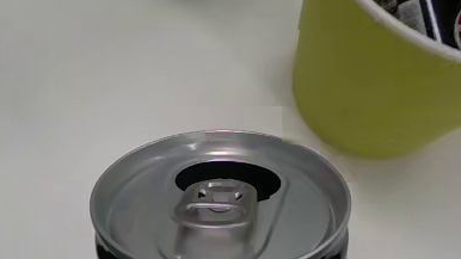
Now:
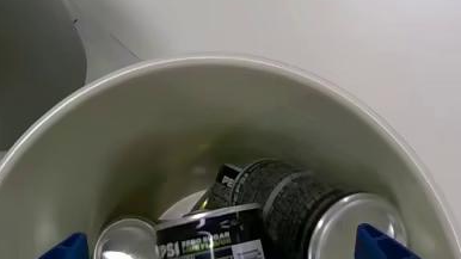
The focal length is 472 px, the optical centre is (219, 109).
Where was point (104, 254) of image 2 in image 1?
out of view
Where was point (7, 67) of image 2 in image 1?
out of view
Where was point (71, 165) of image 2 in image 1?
out of view
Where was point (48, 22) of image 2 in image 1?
out of view
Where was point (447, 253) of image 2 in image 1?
out of view
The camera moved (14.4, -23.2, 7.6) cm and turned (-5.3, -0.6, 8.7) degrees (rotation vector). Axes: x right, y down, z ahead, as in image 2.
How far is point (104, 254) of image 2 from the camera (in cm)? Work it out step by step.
Same point in image 1: out of view, so can't triangulate
Depth by eye ≈ 29.3 cm
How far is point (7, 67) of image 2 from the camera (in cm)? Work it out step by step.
Same point in image 1: out of view, so can't triangulate
Depth by eye ≈ 31.2 cm
